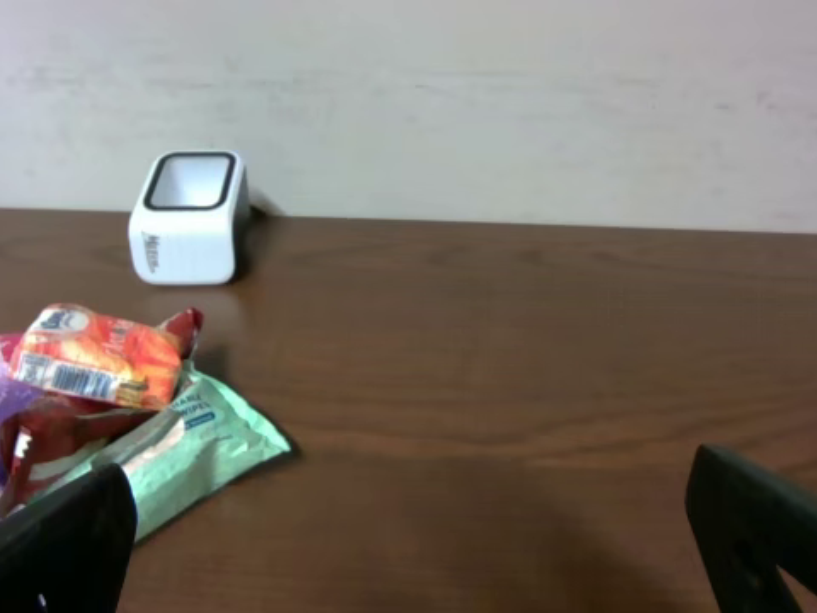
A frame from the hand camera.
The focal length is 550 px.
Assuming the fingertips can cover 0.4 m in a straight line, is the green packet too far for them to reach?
no
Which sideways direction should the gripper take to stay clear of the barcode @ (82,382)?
right
